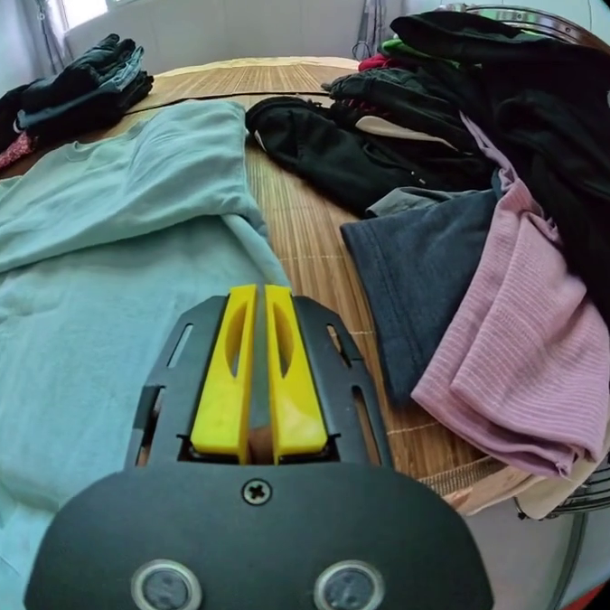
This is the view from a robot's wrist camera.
| the spot at pixel (480,333) z distance from camera | 126 mm. |
| camera depth of the spot at pixel (154,126) | 222 mm. |
| the spot at pixel (107,132)-the spot at pixel (457,219) closer to camera | The spot at pixel (457,219). |
| distance camera to the spot at pixel (267,256) | 159 mm. |
